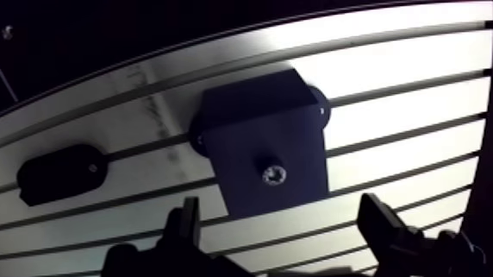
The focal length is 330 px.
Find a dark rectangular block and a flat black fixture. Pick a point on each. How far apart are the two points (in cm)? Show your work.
Dark rectangular block: pixel (246, 121), depth ≈ 19.6 cm
Flat black fixture: pixel (61, 173), depth ≈ 28.0 cm
Gap across the image ≈ 16.6 cm
Depth gap = 28.0 - 19.6 = 8.4 cm
Distance = √(gap across the image² + depth gap²) = √(16.6² + 8.4²) = 18.6 cm
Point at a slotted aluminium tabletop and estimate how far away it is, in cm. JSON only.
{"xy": [410, 77], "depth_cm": 24.9}
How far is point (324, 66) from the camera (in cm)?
24.6
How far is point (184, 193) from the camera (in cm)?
31.6
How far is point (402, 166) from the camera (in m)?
0.304
